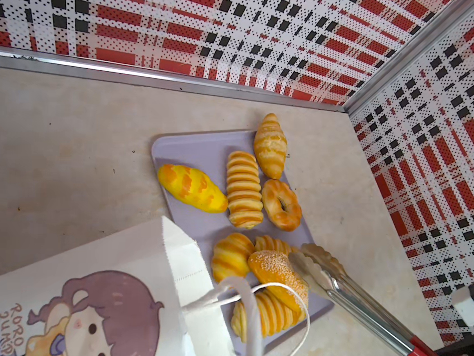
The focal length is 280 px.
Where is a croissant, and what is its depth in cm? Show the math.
Pixel: (268, 139)
Edge pixels: (254, 146), (286, 146)
Size in pixels = 286 − 254 = 32 px
Actual size ≈ 6.6 cm
Distance from the camera = focal length × actual size / size in pixels = 280 × 6.6 / 32 = 57.8 cm
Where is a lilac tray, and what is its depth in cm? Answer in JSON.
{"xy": [200, 151], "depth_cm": 52.2}
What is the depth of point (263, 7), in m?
0.523
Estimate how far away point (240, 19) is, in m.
0.534
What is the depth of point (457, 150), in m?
0.675
